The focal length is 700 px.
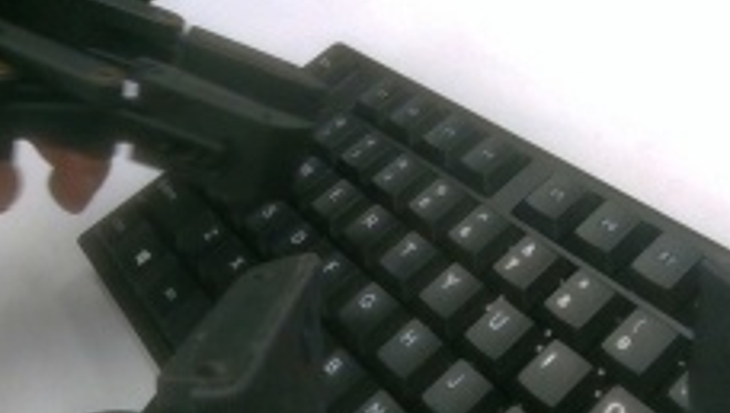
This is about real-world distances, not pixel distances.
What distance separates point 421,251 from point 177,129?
0.234 feet

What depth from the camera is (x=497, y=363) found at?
16.4cm

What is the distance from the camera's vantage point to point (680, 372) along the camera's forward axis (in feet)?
0.48

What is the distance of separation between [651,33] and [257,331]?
23.5 centimetres

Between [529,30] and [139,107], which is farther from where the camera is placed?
[529,30]

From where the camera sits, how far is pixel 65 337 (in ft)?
0.83

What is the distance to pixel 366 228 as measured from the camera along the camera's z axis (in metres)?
0.21

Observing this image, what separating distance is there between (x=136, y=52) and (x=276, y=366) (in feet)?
0.50

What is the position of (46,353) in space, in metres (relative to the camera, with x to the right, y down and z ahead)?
(-0.110, 0.052, 0.252)

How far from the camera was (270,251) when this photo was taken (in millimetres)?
222

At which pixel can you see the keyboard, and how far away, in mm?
(488, 270), 188 mm

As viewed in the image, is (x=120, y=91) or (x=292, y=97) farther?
(x=292, y=97)

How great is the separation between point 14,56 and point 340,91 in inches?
5.21

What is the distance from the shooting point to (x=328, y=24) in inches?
13.64

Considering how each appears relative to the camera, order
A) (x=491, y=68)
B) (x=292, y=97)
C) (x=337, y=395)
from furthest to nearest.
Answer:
(x=491, y=68), (x=292, y=97), (x=337, y=395)

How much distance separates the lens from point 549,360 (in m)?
0.16

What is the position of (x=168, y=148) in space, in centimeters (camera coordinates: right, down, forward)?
(-4.6, -1.3, 17.3)

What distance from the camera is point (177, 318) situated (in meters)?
0.22
